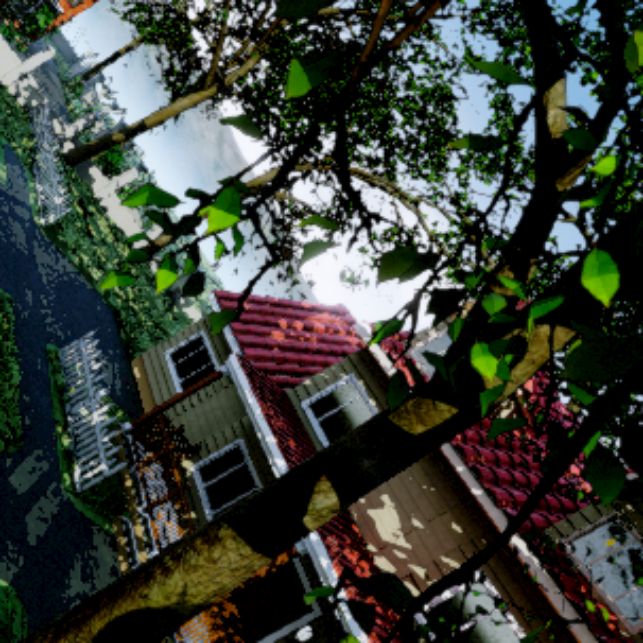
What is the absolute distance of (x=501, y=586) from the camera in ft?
42.1

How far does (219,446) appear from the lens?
1644 cm

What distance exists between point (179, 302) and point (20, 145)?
1421 centimetres

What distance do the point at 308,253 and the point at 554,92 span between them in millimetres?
6071

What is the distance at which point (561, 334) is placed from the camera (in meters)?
7.53

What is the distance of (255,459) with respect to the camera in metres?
15.9

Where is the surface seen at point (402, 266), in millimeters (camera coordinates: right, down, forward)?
(254, -201, 2388)

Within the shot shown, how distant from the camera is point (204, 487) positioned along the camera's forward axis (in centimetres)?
1594

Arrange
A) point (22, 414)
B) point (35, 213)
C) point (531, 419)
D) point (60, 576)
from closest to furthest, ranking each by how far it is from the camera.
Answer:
1. point (60, 576)
2. point (22, 414)
3. point (531, 419)
4. point (35, 213)

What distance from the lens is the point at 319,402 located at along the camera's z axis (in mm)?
16395

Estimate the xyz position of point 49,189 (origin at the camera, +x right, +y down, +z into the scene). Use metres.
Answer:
(-9.23, -4.47, 21.49)

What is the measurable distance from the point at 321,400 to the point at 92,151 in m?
16.4

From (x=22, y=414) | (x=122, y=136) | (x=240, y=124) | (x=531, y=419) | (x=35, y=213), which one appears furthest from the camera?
(x=122, y=136)

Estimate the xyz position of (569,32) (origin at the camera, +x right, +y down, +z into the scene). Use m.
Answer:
(4.40, -5.31, 12.83)

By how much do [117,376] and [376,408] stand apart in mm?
7196

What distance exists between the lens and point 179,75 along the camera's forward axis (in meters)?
32.8

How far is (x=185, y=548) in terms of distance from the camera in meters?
7.02

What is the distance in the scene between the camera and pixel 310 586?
1378 cm

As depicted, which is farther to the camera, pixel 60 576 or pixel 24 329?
pixel 24 329

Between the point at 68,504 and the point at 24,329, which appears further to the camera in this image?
the point at 24,329

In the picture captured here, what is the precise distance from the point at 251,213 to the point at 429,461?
1288 centimetres

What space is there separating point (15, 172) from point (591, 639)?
18.1 meters
